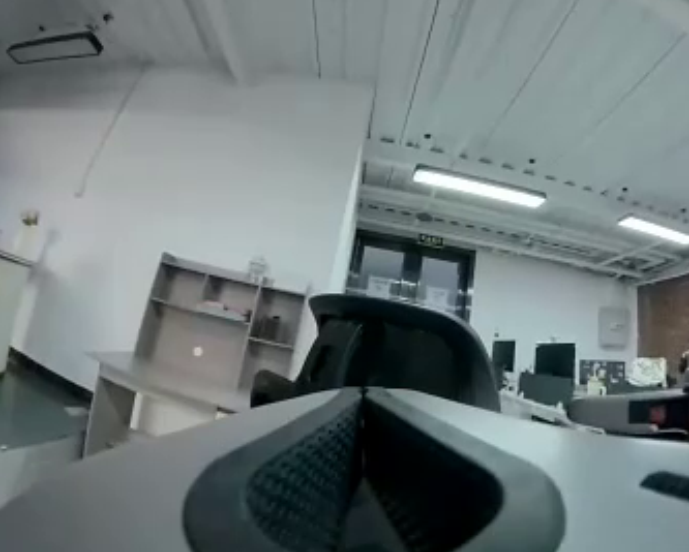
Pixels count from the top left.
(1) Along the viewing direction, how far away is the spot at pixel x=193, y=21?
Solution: approx. 1.7 meters
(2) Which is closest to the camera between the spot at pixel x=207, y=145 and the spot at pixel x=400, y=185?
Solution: the spot at pixel x=207, y=145
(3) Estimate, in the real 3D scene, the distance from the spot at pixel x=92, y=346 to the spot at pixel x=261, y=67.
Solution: approx. 2.3 meters
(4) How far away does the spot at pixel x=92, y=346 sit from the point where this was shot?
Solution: approx. 1.7 meters
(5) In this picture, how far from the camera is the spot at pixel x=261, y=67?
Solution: approx. 2.1 meters
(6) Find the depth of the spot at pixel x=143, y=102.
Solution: approx. 2.0 meters
